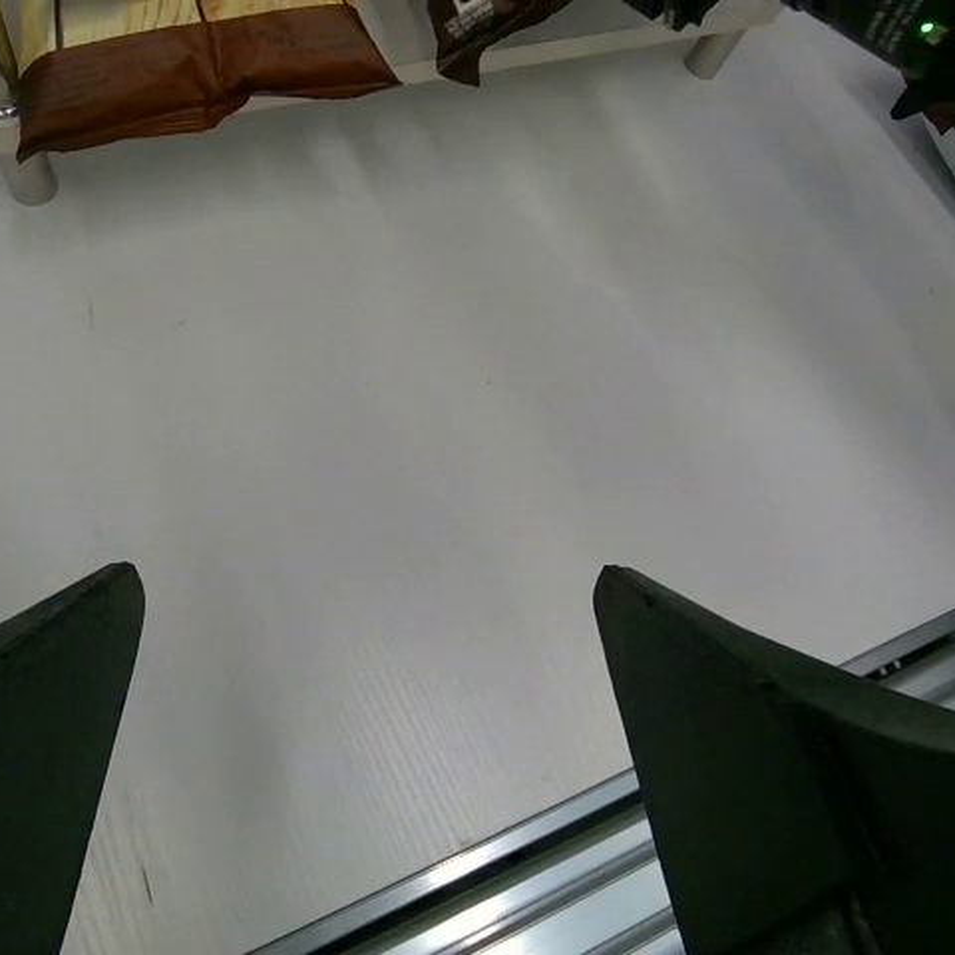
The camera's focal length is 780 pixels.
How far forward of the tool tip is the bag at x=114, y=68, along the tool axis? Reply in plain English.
Close to 27.2 centimetres.
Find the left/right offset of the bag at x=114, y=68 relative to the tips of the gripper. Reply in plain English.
Should be 11.8 centimetres left.
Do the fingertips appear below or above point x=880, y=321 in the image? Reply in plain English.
The fingertips appear below point x=880, y=321 in the image.
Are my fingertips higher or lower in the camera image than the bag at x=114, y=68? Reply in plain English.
The fingertips are lower in the camera image.
